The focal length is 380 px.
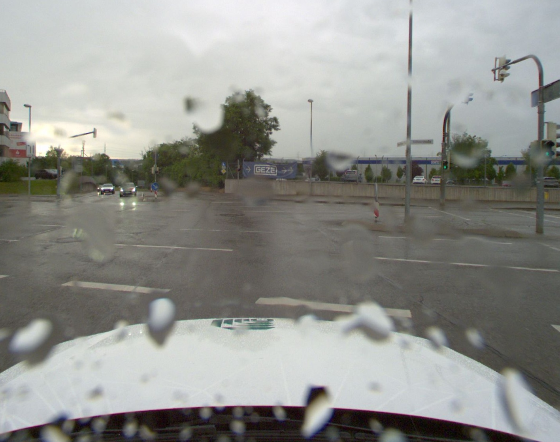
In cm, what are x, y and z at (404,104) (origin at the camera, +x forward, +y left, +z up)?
(1270, -400, 380)

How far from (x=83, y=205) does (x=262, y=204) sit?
11.4 m

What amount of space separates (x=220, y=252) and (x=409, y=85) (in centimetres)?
882

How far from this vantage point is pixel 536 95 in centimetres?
1284

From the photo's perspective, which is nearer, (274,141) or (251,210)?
(251,210)

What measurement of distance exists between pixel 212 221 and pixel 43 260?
275 inches

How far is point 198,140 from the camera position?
52.3 m

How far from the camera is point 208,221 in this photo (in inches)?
545

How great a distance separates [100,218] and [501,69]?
16.9 meters

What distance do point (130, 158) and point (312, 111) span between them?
15.3 m

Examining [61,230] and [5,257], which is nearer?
[5,257]

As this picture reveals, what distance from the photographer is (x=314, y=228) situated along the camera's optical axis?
1208cm

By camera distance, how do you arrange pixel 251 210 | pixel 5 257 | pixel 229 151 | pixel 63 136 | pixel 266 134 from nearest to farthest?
pixel 5 257, pixel 251 210, pixel 63 136, pixel 229 151, pixel 266 134

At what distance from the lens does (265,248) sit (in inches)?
336

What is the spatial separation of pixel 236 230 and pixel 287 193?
23357mm

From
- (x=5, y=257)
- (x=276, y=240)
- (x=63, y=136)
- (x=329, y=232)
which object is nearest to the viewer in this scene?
(x=5, y=257)

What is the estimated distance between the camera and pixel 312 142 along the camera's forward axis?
1267 inches

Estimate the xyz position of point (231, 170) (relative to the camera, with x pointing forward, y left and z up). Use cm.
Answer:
(4235, 559, 557)

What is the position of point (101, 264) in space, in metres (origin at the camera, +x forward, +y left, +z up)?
(6.88, 3.32, -0.80)

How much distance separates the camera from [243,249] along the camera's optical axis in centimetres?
847

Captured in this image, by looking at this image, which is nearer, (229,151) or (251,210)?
(251,210)

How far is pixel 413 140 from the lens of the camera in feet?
42.7

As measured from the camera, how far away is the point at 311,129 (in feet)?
105
